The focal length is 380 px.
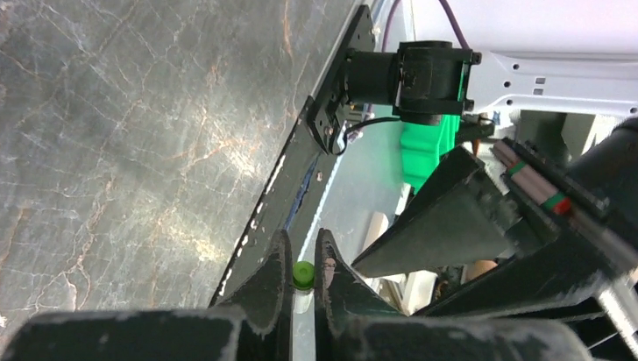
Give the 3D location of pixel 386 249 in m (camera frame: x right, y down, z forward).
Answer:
(0.032, 0.033, 0.185)

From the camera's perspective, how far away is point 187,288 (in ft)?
0.938

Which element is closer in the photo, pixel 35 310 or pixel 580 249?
pixel 580 249

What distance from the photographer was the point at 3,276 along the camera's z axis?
0.171 m

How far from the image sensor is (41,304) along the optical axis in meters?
0.188

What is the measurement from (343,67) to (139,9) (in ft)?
0.895

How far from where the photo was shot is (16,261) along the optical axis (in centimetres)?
17.4

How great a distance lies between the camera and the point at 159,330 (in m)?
0.032

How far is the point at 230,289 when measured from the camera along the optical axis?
0.338 metres

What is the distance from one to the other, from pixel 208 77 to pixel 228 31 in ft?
0.132

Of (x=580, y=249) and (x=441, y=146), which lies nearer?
(x=580, y=249)

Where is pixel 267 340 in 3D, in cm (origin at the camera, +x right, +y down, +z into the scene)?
(-0.6, 1.9, 4.4)

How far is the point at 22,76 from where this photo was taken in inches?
6.46

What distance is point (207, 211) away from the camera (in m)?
0.292

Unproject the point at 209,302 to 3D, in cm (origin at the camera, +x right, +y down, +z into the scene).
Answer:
(-9.1, 10.2, 31.3)

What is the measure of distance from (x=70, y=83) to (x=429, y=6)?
659 millimetres

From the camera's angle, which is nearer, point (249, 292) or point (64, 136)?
point (249, 292)

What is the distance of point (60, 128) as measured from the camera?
182 millimetres

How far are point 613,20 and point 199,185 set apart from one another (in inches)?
26.94

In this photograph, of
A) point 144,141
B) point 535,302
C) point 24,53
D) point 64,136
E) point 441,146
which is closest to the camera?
point 535,302

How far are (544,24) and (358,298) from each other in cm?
73.3

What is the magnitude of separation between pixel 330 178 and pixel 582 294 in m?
0.381

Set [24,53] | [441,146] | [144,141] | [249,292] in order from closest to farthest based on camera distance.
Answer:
[249,292] → [24,53] → [144,141] → [441,146]
